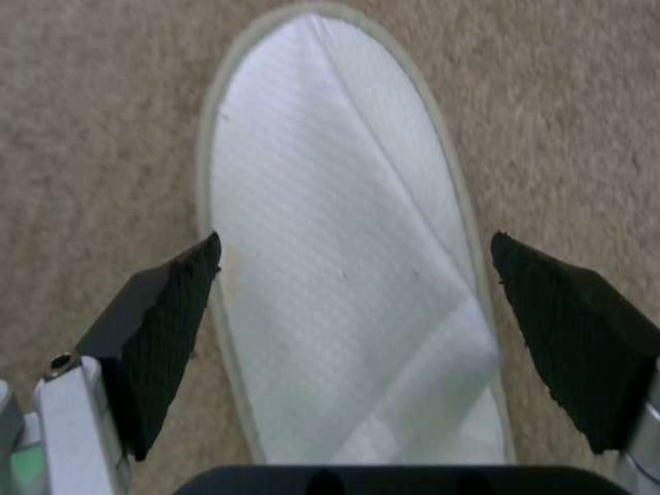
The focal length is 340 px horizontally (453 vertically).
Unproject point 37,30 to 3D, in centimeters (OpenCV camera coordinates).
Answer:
(-15.8, -8.8, 17.9)

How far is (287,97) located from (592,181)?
0.143 m

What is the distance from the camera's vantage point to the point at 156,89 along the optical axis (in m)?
0.170

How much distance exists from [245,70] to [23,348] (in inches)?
5.41

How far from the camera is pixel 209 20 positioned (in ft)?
0.577

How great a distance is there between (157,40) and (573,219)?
0.707 feet

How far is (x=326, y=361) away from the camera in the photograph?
0.139m

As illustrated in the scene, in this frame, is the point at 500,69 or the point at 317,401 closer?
the point at 317,401

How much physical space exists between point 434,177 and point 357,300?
5.7cm

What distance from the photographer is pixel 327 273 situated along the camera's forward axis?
14.2 centimetres

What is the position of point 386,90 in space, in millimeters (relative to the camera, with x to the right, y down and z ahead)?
(26, -56, 156)

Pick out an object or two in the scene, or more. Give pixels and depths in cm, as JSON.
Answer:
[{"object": "slipper", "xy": [344, 260], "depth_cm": 14.1}]

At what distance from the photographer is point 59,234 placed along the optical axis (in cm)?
15.8

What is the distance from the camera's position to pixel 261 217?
14.8 centimetres

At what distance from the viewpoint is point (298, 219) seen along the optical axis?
0.477 ft

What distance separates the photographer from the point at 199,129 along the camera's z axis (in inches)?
6.49

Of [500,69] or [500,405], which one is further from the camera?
[500,69]
